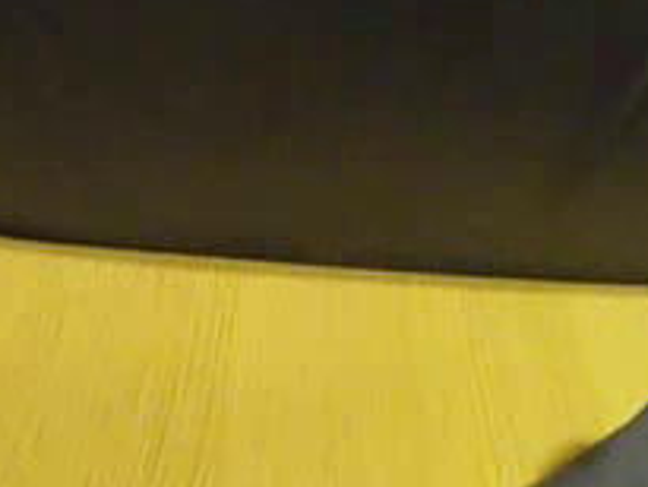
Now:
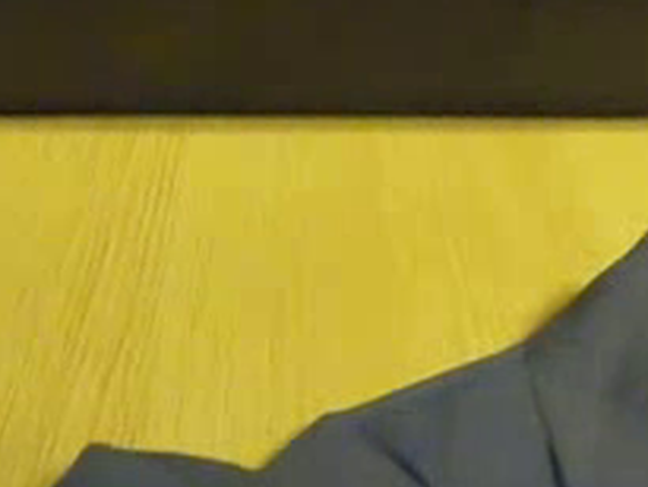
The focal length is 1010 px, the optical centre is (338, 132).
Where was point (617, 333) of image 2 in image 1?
[616, 486]
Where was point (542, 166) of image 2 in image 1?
[555, 326]
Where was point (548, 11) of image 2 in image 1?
[576, 199]
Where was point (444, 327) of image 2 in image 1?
[468, 470]
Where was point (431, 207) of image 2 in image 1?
[458, 360]
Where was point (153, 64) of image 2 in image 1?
[225, 218]
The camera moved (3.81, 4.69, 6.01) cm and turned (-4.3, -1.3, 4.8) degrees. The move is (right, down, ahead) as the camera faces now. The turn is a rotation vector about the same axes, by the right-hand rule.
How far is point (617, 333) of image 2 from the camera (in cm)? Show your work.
Same point in image 1: (616, 486)
Lens distortion: too large to triangulate
Depth ≈ 32.1 cm
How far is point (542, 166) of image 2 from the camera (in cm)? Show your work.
Same point in image 1: (555, 326)
Lens distortion: too large to triangulate
Depth ≈ 44.1 cm
